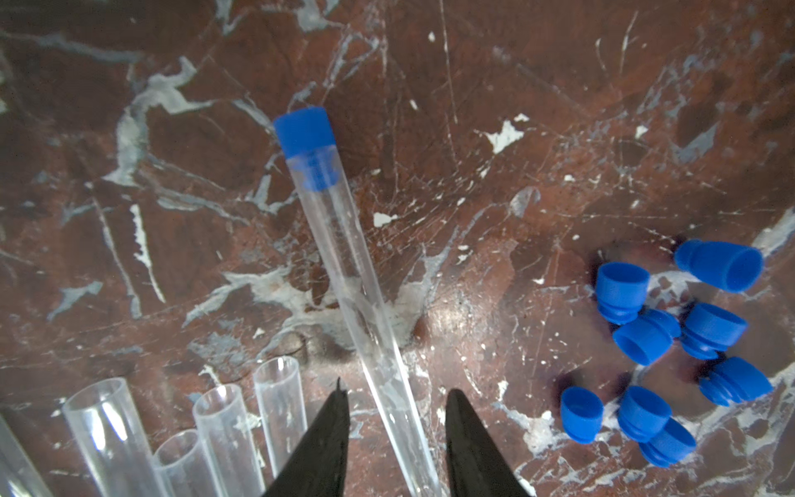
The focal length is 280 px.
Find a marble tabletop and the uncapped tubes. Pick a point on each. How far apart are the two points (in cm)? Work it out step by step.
Marble tabletop: pixel (538, 86), depth ≈ 9.3 cm
Uncapped tubes: pixel (224, 426), depth ≈ 11.1 cm
Gap across the image ≈ 16.5 cm
Depth gap = 11.1 − 9.3 = 1.8 cm
Distance = √(gap across the image² + depth gap²) = √(16.5² + 1.8²) = 16.6 cm
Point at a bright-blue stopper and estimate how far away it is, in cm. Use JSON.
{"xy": [304, 128], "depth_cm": 7.7}
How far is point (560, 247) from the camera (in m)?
0.110
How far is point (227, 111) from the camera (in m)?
0.085
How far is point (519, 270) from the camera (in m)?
0.110
